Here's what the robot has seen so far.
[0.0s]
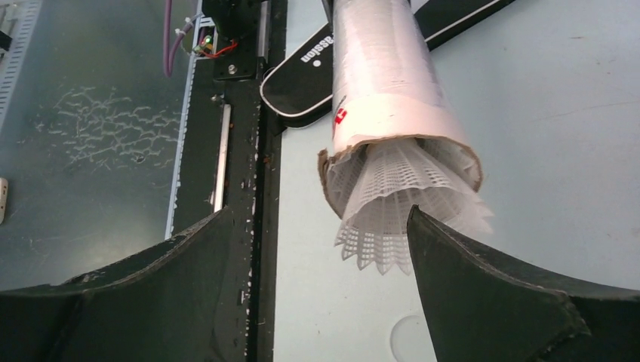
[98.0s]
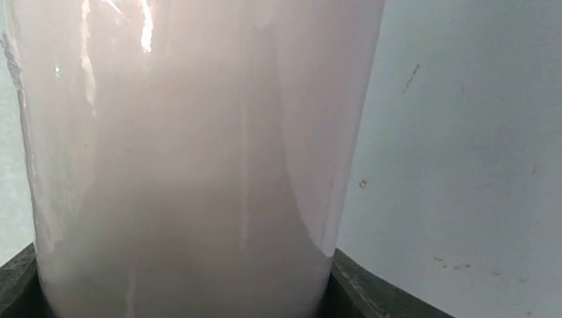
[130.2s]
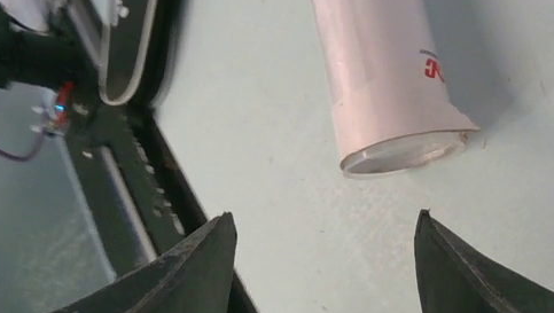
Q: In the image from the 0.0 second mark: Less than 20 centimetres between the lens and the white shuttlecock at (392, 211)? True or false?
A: true
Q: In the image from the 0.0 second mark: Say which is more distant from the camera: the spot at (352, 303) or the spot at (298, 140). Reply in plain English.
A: The spot at (298, 140) is further.
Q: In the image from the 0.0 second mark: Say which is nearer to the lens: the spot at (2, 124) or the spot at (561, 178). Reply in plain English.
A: The spot at (561, 178) is in front.
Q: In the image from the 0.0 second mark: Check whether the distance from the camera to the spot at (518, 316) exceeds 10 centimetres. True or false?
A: false
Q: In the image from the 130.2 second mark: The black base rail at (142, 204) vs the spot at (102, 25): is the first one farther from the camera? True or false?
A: false
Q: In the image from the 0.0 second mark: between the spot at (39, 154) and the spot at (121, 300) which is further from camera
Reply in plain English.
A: My answer is the spot at (39, 154).
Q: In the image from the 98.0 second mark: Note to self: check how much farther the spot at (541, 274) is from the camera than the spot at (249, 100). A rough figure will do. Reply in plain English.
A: Depth difference is 23 centimetres.
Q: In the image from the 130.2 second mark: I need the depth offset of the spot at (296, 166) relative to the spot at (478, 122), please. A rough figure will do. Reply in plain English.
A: The gap is 10 centimetres.
